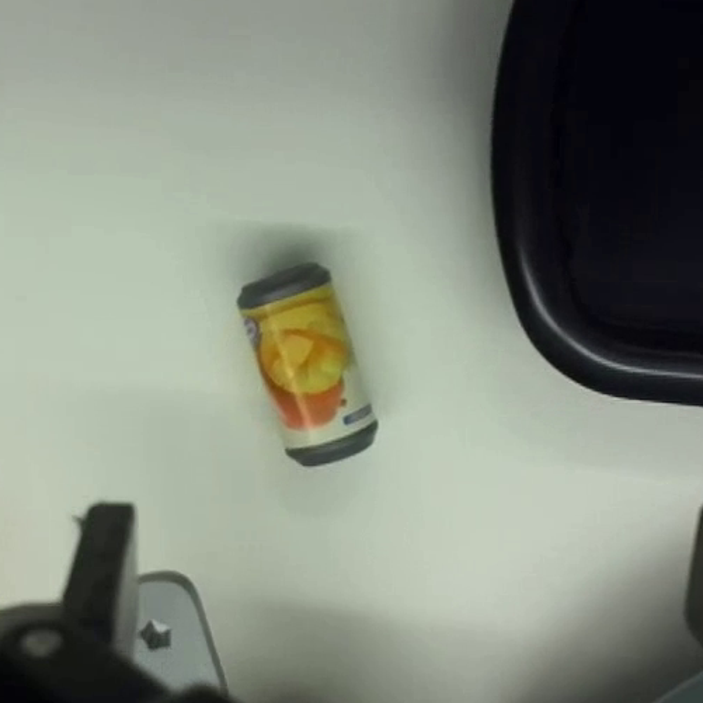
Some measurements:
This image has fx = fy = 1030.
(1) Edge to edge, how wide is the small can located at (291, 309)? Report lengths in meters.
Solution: 0.026 m
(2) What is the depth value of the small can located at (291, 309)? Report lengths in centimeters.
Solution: 27.9 cm
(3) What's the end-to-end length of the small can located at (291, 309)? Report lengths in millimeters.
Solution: 54 mm
